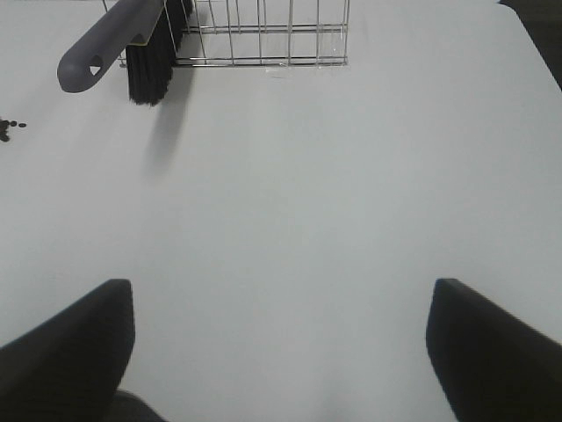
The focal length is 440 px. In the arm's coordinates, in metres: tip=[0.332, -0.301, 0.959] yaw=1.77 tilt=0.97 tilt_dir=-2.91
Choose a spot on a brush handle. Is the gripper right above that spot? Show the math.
Brush handle: at (129, 21)
Going straight down, the gripper lands: below the image
Error right in the image ≈ -0.150 m
Error up in the image ≈ 0.350 m
Image right, in the arm's axes = (cos(yaw), sin(yaw)) = (cos(1.77), sin(1.77)) = (-0.198, 0.980)
Image up, in the arm's axes = (-sin(yaw), cos(yaw)) = (-0.980, -0.198)
Move = error right × image right + error up × image up = -0.150 × (-0.198, 0.980) + 0.350 × (-0.980, -0.198) = (-0.313, -0.216) m
Target = tip + move = (0.332, -0.301) + (-0.313, -0.216) = (0.019, -0.517) m
Length of the move = √((-0.313)² + (-0.216)²) = 0.380 m
Lined up (within 0.02 m)? 0.380 ≥ 0.02, so no
